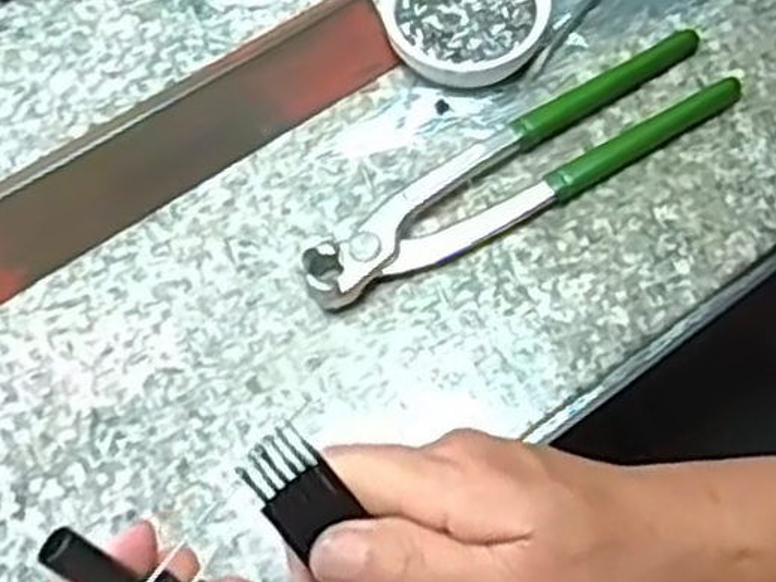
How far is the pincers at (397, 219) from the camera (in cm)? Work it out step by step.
Endpoints: (319, 305), (731, 78)
Physical size ≈ 19.4 cm
Apparent size = √((731 - 319)² + (305 - 78)²) = 470 px
Focal length ≈ 1000 px
Distance = focal length · physical size / apparent size = 1000 · 19.4 / 470 = 41.3 cm
